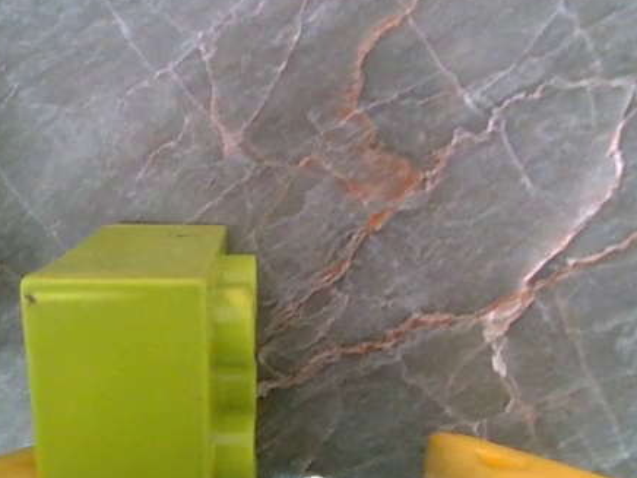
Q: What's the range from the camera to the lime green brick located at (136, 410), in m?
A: 0.061 meters
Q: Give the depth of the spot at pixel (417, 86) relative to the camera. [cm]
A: 8.2 centimeters
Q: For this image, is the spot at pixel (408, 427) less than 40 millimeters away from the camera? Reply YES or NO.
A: NO
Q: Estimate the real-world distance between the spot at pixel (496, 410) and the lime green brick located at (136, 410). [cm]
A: 5.7 centimeters
